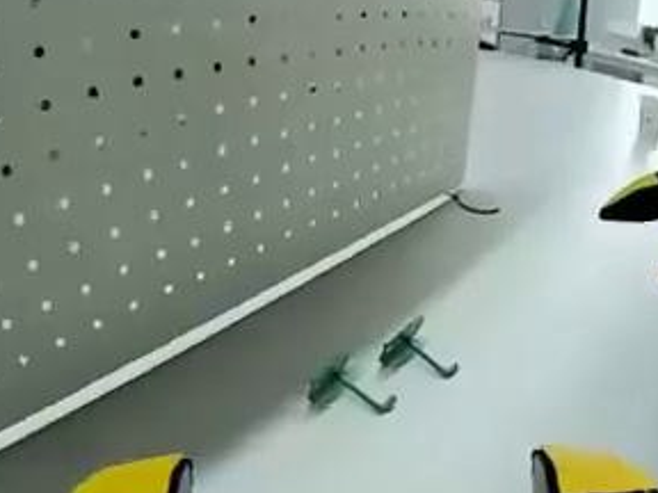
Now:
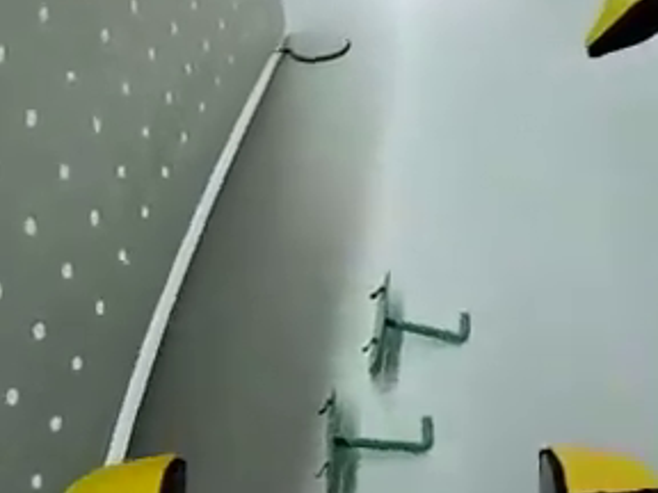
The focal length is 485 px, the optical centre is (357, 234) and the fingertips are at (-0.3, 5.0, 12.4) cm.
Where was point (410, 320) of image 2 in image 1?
[423, 350]
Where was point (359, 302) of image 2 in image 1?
[398, 324]
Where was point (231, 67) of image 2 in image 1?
[394, 189]
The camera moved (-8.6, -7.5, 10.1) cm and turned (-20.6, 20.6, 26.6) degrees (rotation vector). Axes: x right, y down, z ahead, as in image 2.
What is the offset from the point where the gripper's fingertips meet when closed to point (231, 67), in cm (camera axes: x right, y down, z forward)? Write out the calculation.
Match in image 1: (394, 189)
Lens distortion: too large to triangulate
Depth ≈ 28.8 cm
Right of the camera ≈ -8.0 cm
Down from the camera ≈ -10.6 cm
From the fingertips = (right, down, depth) - fingertips = (-8.0, -10.6, 28.8) - (-0.3, 5.0, 12.4) = (-7.7, -15.6, 16.4) cm
Would closing now pinch that exact spot? no
